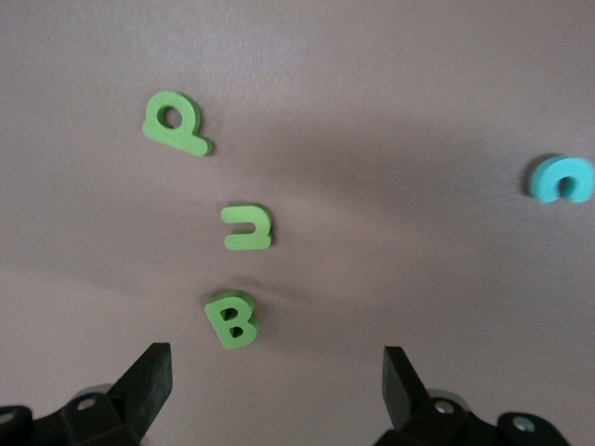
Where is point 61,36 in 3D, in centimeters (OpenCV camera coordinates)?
(-11.0, -8.8, 16.5)

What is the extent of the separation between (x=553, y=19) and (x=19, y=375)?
1.129ft

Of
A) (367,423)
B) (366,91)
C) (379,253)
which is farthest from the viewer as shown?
(367,423)

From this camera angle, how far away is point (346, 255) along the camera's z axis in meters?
0.192

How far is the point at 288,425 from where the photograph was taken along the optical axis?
226 mm

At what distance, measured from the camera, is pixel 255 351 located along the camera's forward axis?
211mm

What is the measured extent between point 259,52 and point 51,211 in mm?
137

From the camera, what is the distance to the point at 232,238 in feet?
0.610

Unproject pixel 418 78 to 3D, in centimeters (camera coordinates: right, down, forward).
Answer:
(5.4, -6.8, 16.5)

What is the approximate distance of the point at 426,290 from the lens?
196 mm

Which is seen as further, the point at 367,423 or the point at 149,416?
the point at 367,423

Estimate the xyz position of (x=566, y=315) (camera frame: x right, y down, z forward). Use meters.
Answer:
(0.147, 0.049, 0.197)

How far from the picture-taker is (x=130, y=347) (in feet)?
0.698

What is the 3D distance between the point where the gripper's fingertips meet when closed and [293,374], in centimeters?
5.7

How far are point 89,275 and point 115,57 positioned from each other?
0.116m

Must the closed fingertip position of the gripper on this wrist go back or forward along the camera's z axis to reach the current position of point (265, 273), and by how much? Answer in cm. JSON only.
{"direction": "forward", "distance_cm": 3.2}

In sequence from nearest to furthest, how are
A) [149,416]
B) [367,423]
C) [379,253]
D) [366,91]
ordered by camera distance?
[149,416]
[366,91]
[379,253]
[367,423]

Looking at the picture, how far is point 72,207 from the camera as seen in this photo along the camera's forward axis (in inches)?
7.44

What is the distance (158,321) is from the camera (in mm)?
207

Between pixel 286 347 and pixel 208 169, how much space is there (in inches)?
4.31

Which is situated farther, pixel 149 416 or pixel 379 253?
pixel 379 253

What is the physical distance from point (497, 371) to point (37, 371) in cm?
27.8

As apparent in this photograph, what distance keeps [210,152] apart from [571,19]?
6.75 inches

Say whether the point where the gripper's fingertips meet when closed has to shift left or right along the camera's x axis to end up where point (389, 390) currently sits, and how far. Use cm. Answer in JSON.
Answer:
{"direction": "right", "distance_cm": 4.5}

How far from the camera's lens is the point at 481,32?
0.518 feet

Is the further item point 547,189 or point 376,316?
point 376,316

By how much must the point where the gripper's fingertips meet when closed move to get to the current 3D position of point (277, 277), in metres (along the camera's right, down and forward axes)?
(-0.002, -0.035, 0.033)
